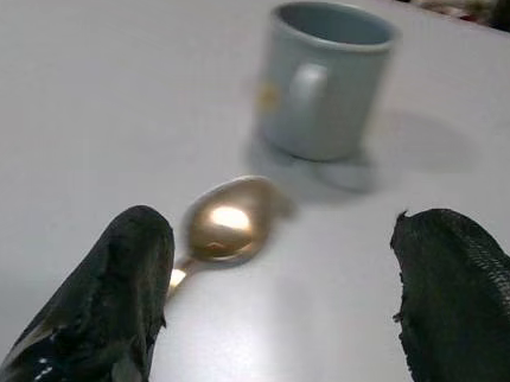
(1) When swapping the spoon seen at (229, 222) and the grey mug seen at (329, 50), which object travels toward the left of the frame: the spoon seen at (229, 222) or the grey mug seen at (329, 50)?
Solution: the grey mug
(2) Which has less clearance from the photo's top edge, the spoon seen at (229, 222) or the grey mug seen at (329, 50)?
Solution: the grey mug
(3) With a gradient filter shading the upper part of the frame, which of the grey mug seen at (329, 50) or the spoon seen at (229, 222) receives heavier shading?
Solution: the grey mug
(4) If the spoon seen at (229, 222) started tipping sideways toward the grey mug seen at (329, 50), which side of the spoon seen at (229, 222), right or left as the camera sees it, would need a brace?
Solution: right
